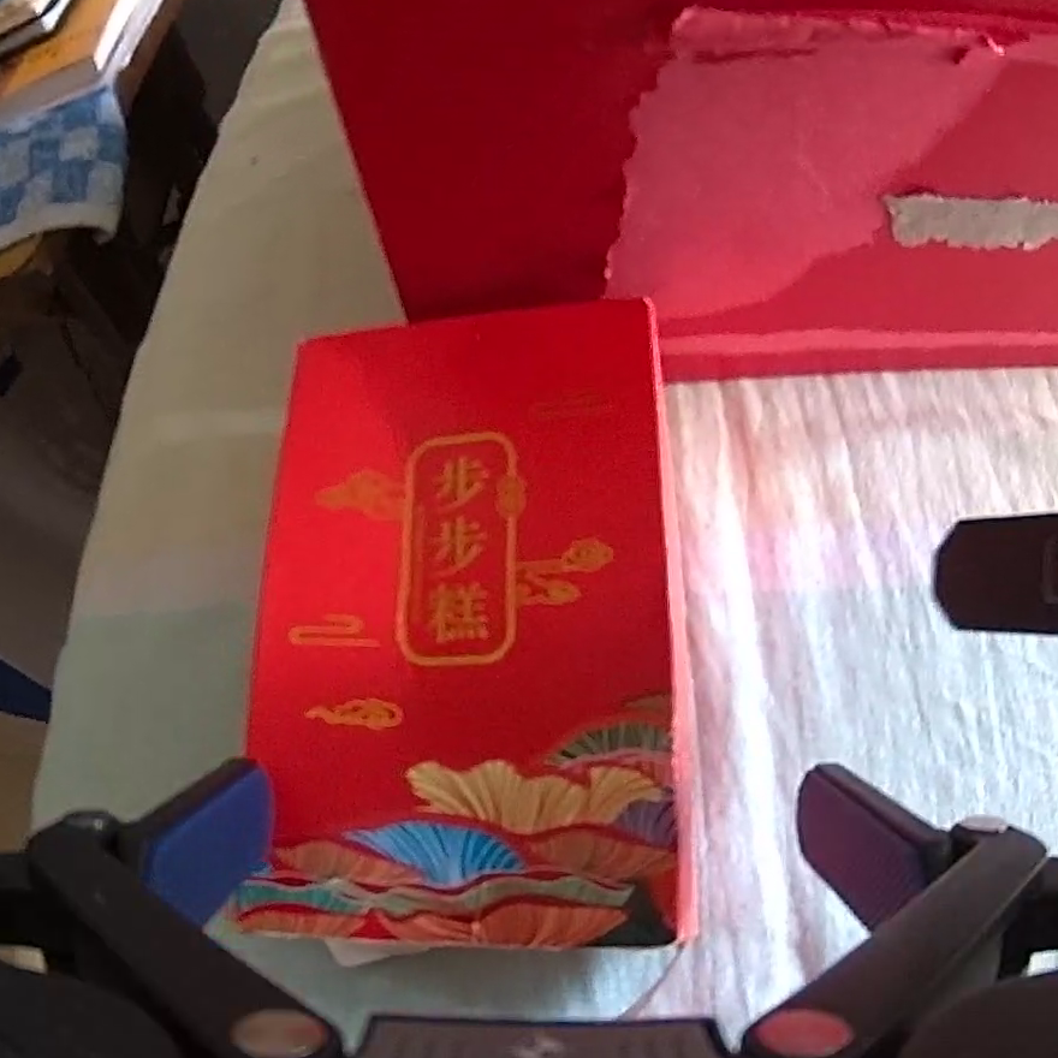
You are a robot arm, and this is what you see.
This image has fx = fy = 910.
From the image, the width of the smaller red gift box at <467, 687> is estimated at 8 cm.
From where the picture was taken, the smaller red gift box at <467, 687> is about 17 cm away.
